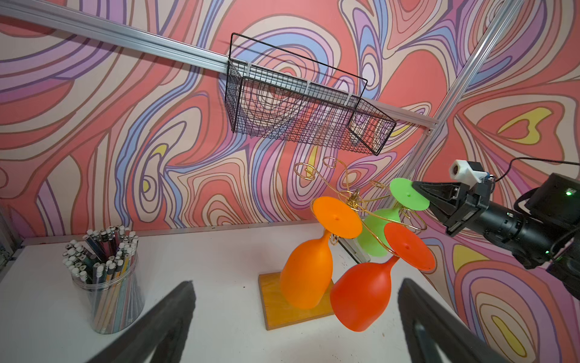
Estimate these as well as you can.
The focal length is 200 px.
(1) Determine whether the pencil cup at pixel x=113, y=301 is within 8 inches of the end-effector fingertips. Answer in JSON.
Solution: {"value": false}
